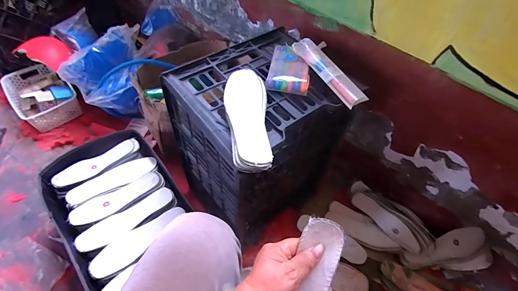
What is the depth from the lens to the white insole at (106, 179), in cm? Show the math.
Edges: (66, 201), (156, 159)
Physical size across the line of sight ≈ 27.1 cm
Apparent size = √((156 - 66)² + (201 - 159)²) = 99 px
Focal length ≈ 280 px
Depth = focal length · physical size / apparent size = 280 · 27.1 / 99 = 76.6 cm
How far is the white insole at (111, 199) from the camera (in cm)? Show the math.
Edges: (68, 222), (163, 178)
Physical size across the line of sight ≈ 27.3 cm
Apparent size = √((163 - 68)² + (222 - 178)²) = 105 px
Depth = focal length · physical size / apparent size = 280 · 27.3 / 105 = 72.8 cm
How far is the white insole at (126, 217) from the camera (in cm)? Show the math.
Edges: (76, 248), (172, 192)
Physical size across the line of sight ≈ 27.7 cm
Apparent size = √((172 - 76)² + (248 - 192)²) = 111 px
Depth = focal length · physical size / apparent size = 280 · 27.7 / 111 = 69.9 cm
